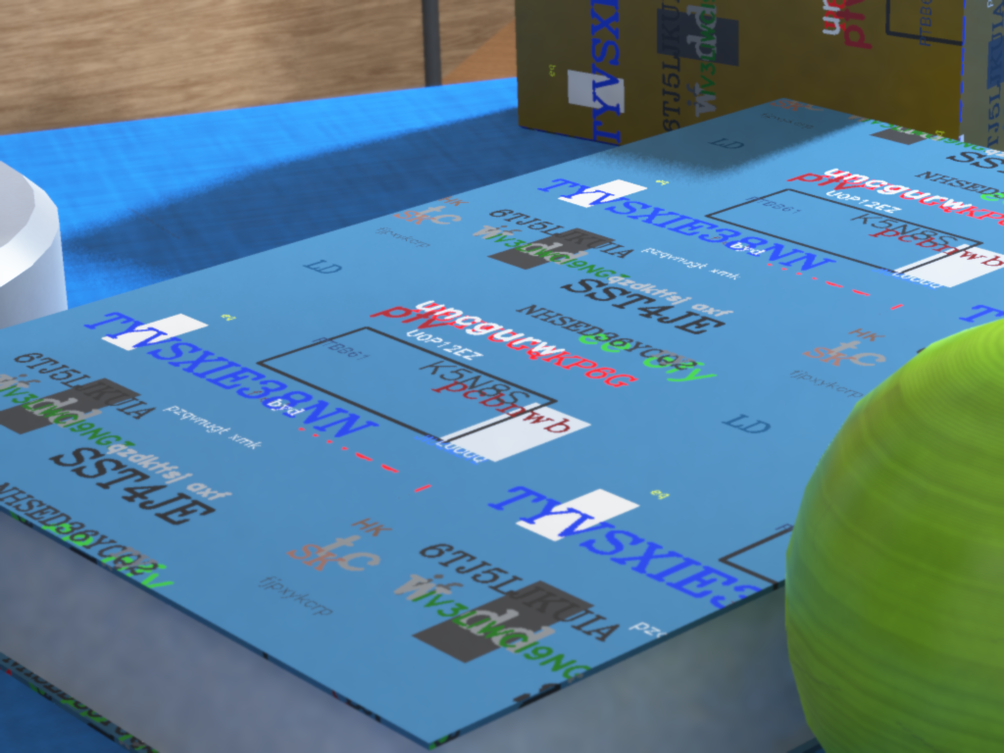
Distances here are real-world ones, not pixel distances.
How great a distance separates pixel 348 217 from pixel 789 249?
5.71 inches

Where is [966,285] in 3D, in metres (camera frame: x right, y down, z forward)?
(0.079, -0.015, 0.438)

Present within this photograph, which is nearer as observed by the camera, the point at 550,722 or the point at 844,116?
the point at 550,722

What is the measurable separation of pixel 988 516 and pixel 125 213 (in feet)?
1.096

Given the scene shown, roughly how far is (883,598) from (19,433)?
0.155m

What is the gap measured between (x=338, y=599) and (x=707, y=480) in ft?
0.200

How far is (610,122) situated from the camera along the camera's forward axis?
24.30 inches

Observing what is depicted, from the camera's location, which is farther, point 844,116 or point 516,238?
point 844,116

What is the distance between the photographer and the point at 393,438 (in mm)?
384

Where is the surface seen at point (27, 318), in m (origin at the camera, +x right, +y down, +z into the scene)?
(-0.084, -0.010, 0.456)

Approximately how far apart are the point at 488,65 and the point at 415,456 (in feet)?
5.365

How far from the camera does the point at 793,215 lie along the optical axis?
1.562 ft

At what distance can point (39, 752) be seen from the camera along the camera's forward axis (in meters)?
0.358

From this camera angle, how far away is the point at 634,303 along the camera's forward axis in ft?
1.427

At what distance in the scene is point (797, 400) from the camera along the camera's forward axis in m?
0.393

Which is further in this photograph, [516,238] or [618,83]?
[618,83]

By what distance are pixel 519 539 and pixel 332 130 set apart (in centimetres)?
30.4

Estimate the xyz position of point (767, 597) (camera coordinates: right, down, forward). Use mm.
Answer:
(35, 29, 338)

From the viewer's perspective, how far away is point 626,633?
12.74 inches

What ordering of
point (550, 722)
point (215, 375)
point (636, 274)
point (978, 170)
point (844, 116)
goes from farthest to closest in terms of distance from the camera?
point (844, 116) → point (978, 170) → point (636, 274) → point (215, 375) → point (550, 722)

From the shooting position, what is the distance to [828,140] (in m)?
0.520

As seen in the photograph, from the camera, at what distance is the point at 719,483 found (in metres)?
0.365

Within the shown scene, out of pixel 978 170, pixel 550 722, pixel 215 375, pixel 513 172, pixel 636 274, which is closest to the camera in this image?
pixel 550 722
